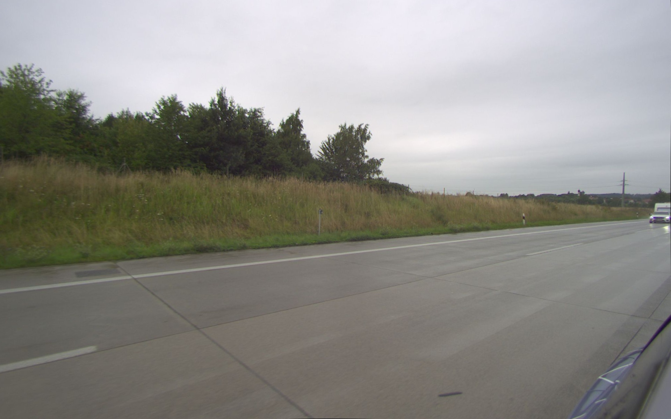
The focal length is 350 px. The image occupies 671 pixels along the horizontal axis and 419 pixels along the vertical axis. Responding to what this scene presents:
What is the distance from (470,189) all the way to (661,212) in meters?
24.2

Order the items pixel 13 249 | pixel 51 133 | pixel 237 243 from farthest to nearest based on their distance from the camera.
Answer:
1. pixel 51 133
2. pixel 237 243
3. pixel 13 249

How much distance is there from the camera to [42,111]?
26191 millimetres

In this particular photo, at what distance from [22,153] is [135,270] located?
3155cm

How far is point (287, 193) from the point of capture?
830 inches

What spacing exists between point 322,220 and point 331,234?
3853mm

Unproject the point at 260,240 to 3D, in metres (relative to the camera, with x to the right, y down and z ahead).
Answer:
(-2.66, 1.25, 13.06)

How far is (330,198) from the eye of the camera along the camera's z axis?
74.3 ft

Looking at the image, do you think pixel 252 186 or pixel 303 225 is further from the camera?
pixel 252 186

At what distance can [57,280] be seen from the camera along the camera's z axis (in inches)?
267

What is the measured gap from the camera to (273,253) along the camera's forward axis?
1071cm

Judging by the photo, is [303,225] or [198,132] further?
[198,132]

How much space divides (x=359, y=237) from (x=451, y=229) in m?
7.70

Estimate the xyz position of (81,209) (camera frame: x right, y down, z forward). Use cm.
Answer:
(-969, 16, 1351)

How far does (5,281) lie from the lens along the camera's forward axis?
669 cm

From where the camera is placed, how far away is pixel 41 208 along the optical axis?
1287 cm

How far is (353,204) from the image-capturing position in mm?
22504

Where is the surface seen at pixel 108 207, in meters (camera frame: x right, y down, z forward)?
(-9.17, 0.07, 14.30)

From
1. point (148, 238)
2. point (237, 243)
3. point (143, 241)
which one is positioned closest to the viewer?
point (143, 241)

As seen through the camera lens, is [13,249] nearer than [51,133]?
Yes

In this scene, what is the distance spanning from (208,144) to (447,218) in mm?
22957

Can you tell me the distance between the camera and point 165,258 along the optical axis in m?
9.95

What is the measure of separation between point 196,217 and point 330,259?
29.9ft
